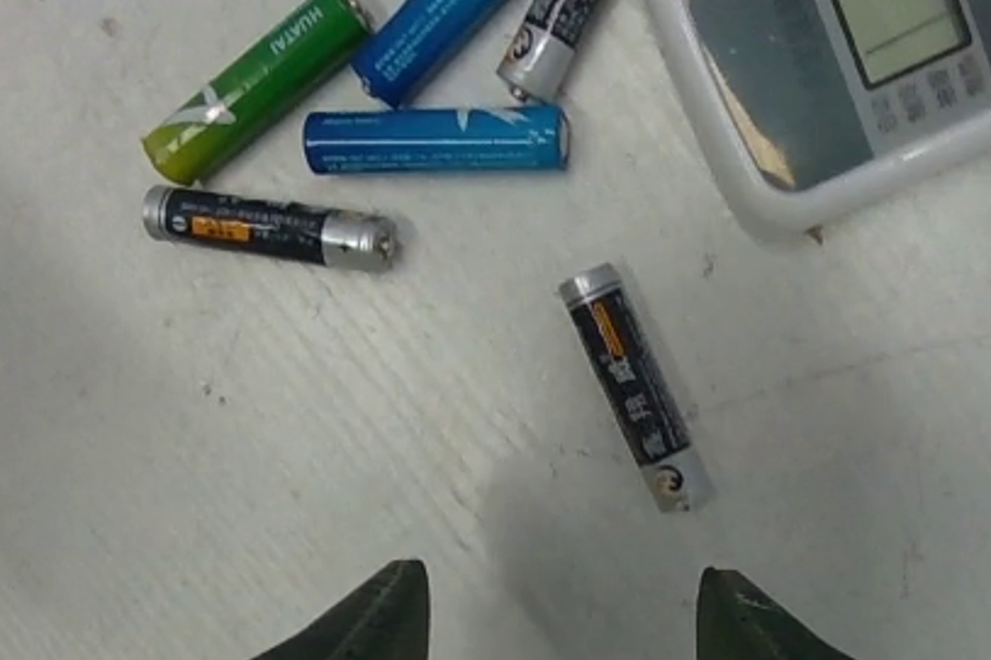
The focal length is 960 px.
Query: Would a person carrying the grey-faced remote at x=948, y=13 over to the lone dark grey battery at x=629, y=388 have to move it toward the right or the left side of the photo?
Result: left
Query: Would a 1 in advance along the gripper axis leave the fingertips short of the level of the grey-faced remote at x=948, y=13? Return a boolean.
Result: true
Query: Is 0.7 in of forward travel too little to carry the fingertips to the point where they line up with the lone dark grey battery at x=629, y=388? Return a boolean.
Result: true
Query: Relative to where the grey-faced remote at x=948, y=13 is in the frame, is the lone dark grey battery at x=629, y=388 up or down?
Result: down
